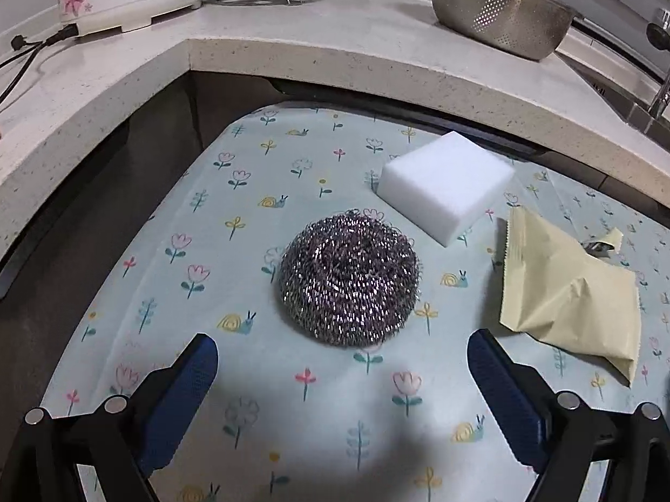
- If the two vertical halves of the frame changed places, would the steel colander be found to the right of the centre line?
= no
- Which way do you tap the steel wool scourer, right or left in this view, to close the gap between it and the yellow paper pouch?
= right
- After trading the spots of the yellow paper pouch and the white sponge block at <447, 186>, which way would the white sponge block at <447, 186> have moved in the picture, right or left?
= right
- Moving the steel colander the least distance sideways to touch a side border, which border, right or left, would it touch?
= right
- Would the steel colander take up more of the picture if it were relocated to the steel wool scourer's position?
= yes
